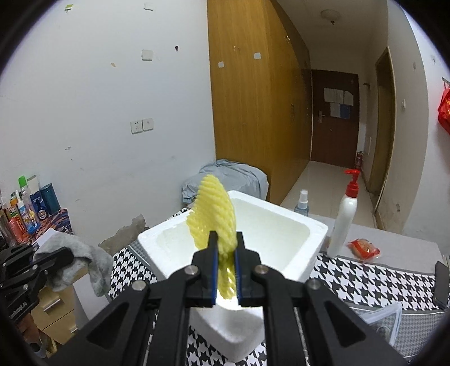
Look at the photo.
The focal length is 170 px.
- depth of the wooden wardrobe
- 111.3 cm
